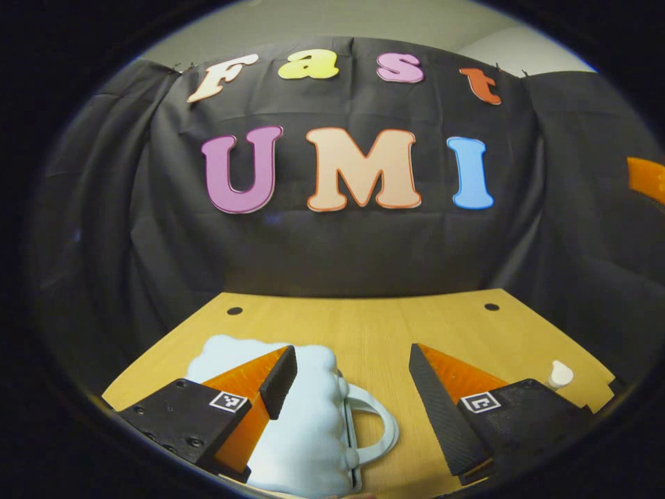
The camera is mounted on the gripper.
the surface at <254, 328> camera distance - 53.4 centimeters.
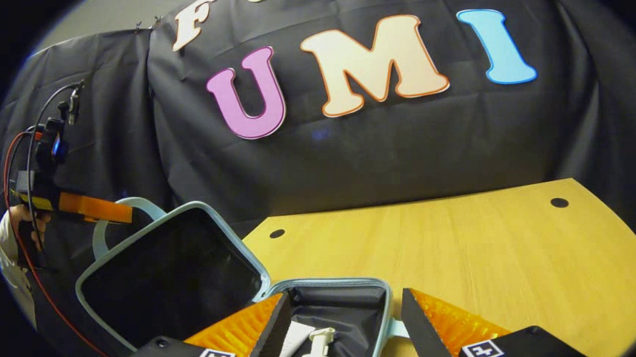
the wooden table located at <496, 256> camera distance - 34.8 centimeters.
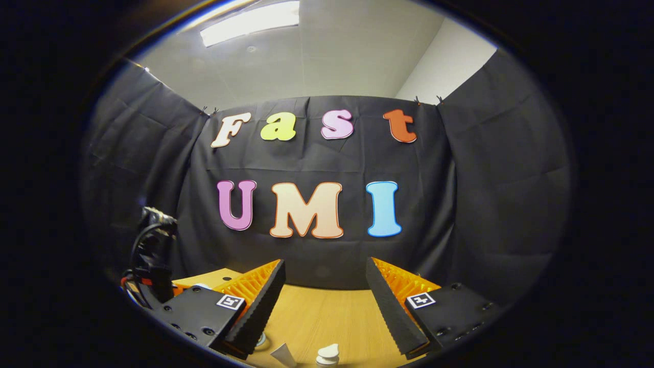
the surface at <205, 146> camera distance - 96.7 centimeters.
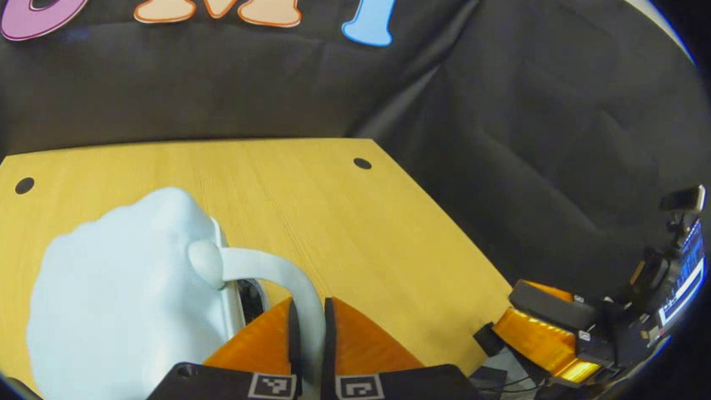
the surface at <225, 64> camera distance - 44.5 centimeters.
